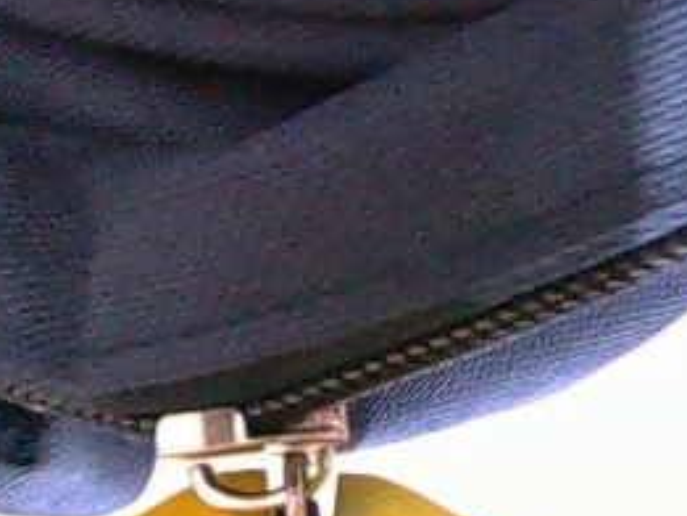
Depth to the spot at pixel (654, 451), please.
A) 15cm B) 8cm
A)
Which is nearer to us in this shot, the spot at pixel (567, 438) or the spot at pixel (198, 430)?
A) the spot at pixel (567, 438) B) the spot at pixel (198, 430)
B)
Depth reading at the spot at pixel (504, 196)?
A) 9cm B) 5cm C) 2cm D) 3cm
A)
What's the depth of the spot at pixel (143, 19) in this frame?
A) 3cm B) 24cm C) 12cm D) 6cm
C)
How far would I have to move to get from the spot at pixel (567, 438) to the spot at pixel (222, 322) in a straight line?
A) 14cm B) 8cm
B)
